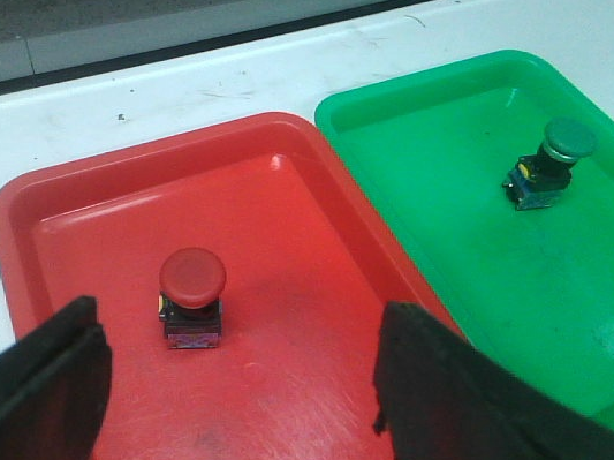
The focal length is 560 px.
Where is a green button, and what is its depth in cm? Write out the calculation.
Pixel: (555, 163)
Endpoints: (517, 208), (579, 123)
Size in pixels = sqrt((579 - 517)**2 + (208 - 123)**2) = 105 px
Actual size ~ 8.1 cm
Distance from the camera = focal length * actual size / size in pixels = 560 * 8.1 / 105 = 43.2 cm
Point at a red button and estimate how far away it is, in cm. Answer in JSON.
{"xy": [190, 295], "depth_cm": 31.6}
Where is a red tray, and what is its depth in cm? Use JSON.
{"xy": [308, 421], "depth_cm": 35.4}
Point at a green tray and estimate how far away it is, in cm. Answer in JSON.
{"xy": [480, 236], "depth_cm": 45.6}
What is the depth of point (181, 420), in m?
0.35
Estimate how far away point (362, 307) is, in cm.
40.6
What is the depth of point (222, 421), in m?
0.35
